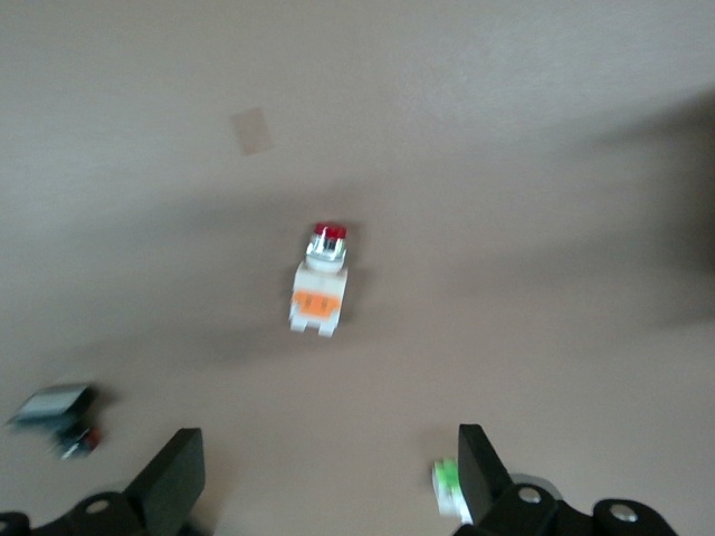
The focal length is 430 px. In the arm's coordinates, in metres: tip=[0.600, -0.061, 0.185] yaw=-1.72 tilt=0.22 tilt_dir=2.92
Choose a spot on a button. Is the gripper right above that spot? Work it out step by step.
Button: at (318, 298)
Where the gripper would land: (351, 280)
Gap right in the picture ≈ -0.023 m
Gap up in the picture ≈ -0.004 m
Picture right, in the arm's axes = (cos(yaw), sin(yaw)) = (cos(-1.72), sin(-1.72)) = (-0.149, -0.989)
Picture up, in the arm's axes = (-sin(yaw), cos(yaw)) = (0.989, -0.149)
Move = gap right · picture right + gap up · picture up = -0.023 · (-0.149, -0.989) + (-0.004) · (0.989, -0.149) = (-0.001, 0.023) m
Goal = tip + move = (0.600, -0.061) + (-0.001, 0.023) = (0.599, -0.038) m
Distance to move = √((-0.001)² + 0.023²) = 0.023 m
Lined up (within 0.02 m)? 0.023 ≥ 0.02, so no
